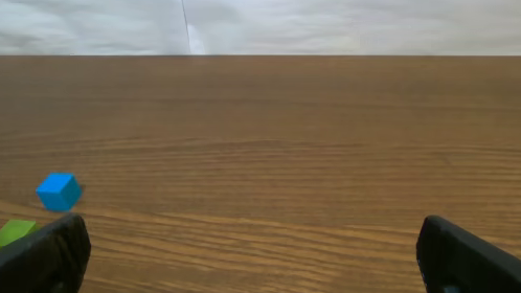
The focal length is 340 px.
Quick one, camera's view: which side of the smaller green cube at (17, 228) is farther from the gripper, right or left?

Left.

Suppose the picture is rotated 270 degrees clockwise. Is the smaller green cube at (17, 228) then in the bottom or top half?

Bottom.

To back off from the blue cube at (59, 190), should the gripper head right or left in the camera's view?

Right.

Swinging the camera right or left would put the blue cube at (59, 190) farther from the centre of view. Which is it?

Right.

